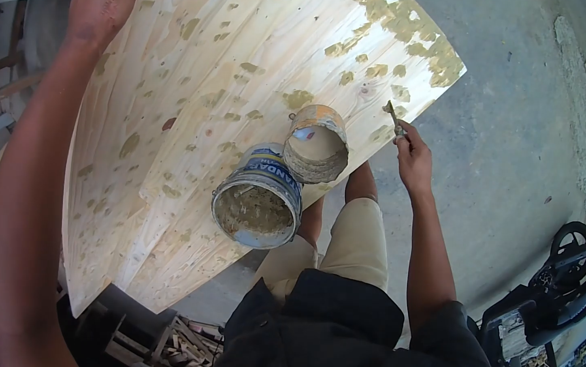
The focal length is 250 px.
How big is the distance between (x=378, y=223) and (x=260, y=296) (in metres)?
0.326

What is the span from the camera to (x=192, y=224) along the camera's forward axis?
0.799 m

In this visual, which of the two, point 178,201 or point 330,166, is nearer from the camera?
point 330,166

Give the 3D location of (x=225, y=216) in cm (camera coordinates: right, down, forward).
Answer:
(-15.1, 7.4, 54.8)

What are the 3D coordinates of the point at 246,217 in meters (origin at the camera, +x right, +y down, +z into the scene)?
(-0.112, 0.082, 0.604)

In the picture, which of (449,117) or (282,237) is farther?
(449,117)

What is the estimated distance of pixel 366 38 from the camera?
45.3 cm

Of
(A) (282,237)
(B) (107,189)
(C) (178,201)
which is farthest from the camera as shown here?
(C) (178,201)

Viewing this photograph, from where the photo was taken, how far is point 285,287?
1.563ft

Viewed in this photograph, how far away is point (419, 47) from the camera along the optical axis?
0.441 metres

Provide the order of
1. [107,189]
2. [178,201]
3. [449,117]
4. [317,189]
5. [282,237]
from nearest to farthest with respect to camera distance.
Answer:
[107,189] < [282,237] < [317,189] < [178,201] < [449,117]

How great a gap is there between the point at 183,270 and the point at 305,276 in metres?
0.724

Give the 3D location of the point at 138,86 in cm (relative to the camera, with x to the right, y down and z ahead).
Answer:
(-20.3, -13.3, 27.4)

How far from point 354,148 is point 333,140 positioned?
0.221 feet

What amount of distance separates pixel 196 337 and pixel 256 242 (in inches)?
102.09

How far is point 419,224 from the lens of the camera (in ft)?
1.278

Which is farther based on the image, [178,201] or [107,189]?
[178,201]

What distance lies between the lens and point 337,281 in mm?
456

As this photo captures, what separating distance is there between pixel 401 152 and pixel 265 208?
0.373m

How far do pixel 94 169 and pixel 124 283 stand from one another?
49.88 inches

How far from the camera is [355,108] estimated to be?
537 mm

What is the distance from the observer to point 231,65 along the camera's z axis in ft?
1.686

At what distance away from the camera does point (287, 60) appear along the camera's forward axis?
50.0 cm
